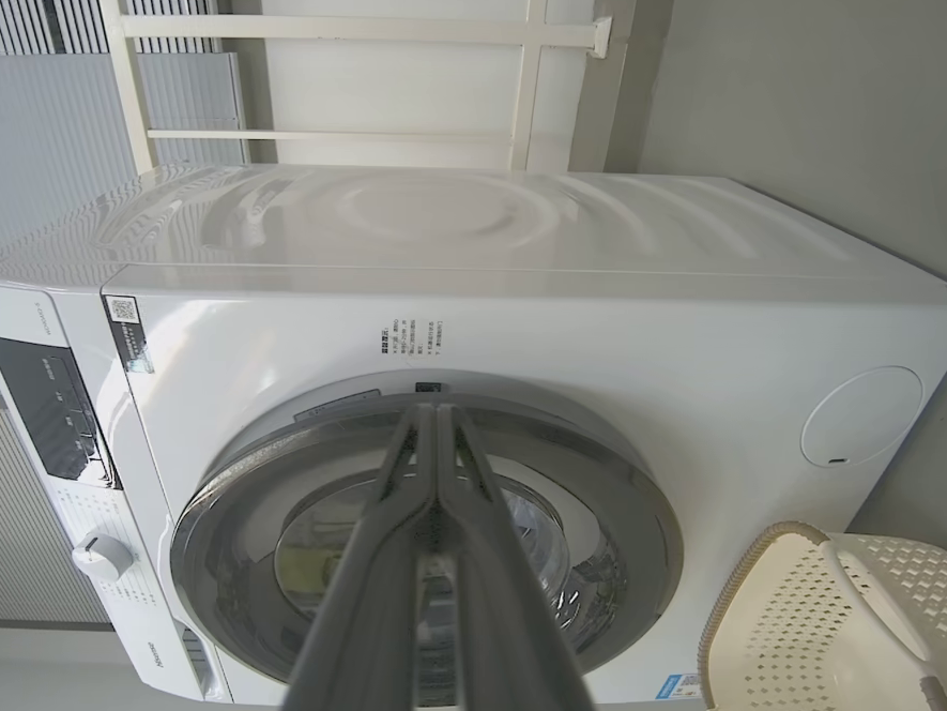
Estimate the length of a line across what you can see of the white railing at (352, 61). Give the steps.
Physical size ≈ 75.2 cm
Opposite edges: (112, 61), (539, 61)
Size in pixels = 539 - 112 = 427 px
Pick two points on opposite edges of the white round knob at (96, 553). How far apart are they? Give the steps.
Physical size ≈ 4.9 cm
Opposite edges: (82, 540), (120, 575)
Size in pixels = sqrt((120 - 82)^2 + (575 - 540)^2) = 52 px
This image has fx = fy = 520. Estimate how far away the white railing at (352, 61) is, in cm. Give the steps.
Distance = focal length * physical size / size in pixels = 520 * 75.2 / 427 = 91.6 cm
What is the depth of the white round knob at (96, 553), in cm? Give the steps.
Distance = focal length * physical size / size in pixels = 520 * 4.9 / 52 = 49.0 cm
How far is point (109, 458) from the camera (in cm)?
44.0
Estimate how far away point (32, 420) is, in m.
0.422
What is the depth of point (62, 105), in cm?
100.9
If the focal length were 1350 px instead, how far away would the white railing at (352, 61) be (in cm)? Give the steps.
Distance = focal length * physical size / size in pixels = 1350 * 75.2 / 427 = 237.8 cm
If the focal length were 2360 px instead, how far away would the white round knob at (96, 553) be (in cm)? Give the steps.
Distance = focal length * physical size / size in pixels = 2360 * 4.9 / 52 = 222.4 cm
